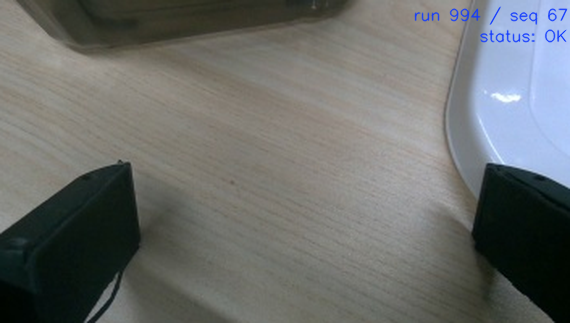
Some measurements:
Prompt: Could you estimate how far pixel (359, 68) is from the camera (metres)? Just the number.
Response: 0.125

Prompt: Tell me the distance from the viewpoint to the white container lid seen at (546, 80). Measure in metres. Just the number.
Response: 0.119

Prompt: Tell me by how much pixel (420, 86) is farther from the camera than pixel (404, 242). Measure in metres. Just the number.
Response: 0.023

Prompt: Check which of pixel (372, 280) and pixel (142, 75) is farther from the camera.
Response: pixel (142, 75)

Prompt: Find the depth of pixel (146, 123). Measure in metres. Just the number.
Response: 0.113

